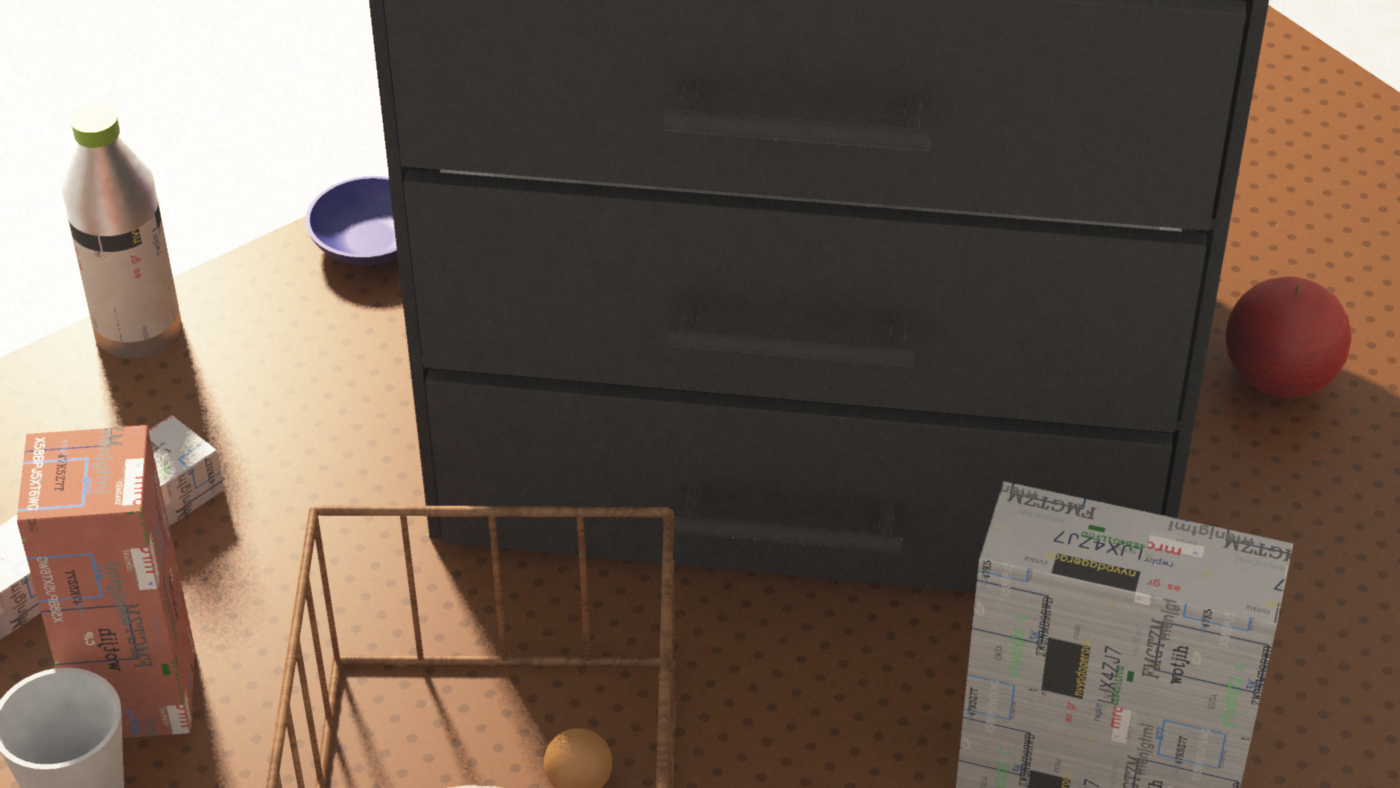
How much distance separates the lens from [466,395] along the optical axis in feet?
5.269

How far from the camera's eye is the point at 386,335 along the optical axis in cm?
185.2

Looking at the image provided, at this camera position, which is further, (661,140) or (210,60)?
(210,60)

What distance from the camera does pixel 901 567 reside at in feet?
5.460

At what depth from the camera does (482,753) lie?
5.241ft

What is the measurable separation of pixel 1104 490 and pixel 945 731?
0.172 m

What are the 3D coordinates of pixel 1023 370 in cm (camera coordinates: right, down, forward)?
(18.4, -1.3, 153.3)

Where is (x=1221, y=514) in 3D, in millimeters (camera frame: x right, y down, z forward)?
(335, 77, 1730)

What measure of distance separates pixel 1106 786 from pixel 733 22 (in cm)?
48.6

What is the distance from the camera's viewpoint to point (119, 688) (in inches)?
61.95

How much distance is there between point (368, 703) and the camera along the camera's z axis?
5.330 feet

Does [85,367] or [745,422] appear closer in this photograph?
[745,422]

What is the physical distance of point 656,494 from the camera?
164.6 centimetres

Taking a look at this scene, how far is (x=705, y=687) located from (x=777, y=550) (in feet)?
0.325

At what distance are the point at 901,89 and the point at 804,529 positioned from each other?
0.317 metres

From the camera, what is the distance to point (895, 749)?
1598 mm

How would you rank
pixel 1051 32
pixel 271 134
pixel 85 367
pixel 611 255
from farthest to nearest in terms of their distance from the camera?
pixel 271 134 → pixel 85 367 → pixel 611 255 → pixel 1051 32
